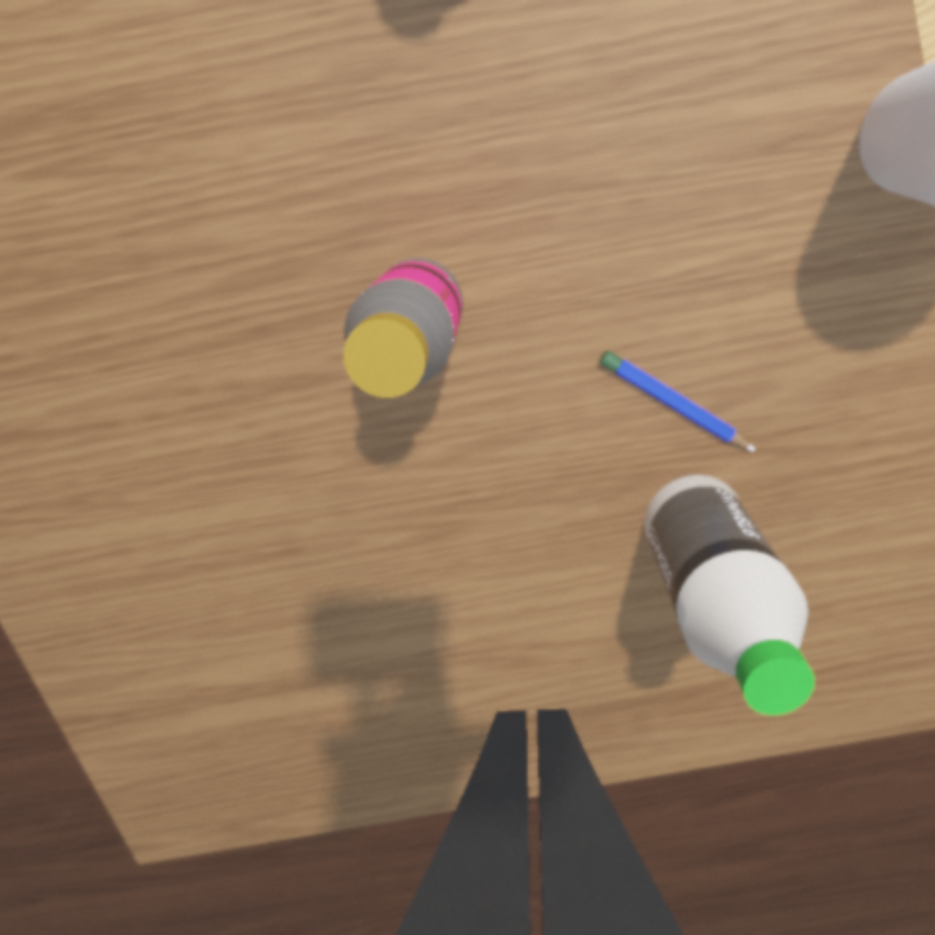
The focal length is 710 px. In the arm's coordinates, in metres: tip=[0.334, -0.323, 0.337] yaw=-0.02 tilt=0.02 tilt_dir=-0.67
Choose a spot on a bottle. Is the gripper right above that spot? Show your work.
Bottle: pixel (402, 328)
Where the gripper would land: (516, 356)
Offset right in the image ≈ -0.043 m
Offset up in the image ≈ 0.042 m
Image right, in the arm's axes = (cos(yaw), sin(yaw)) = (cos(-0.02), sin(-0.02)) = (1.000, -0.020)
Image up, in the arm's axes = (-sin(yaw), cos(yaw)) = (0.020, 1.000)
Move = offset right × image right + offset up × image up = -0.043 × (1.000, -0.020) + 0.042 × (0.020, 1.000) = (-0.042, 0.043) m
Goal = tip + move = (0.334, -0.323) + (-0.042, 0.043) = (0.292, -0.280) m
Distance to move = √((-0.042)² + 0.043²) = 0.060 m
Lined up (within 0.02 m)? 0.060 ≥ 0.02, so no
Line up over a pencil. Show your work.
Pencil: pixel (671, 398)
Where the gripper would land: (516, 356)
Offset right in the image ≈ 0.084 m
Offset up in the image ≈ -0.023 m
Image right, in the arm's axes = (cos(yaw), sin(yaw)) = (cos(-0.02), sin(-0.02)) = (1.000, -0.020)
Image up, in the arm's axes = (-sin(yaw), cos(yaw)) = (0.020, 1.000)
Move = offset right × image right + offset up × image up = 0.084 × (1.000, -0.020) + (-0.023) × (0.020, 1.000) = (0.084, -0.025) m
Goal = tip + move = (0.334, -0.323) + (0.084, -0.025) = (0.418, -0.348) m
Distance to move = √(0.084² + (-0.025)²) = 0.088 m
Lined up before the move (within 0.02 m)? 0.088 ≥ 0.02, so no
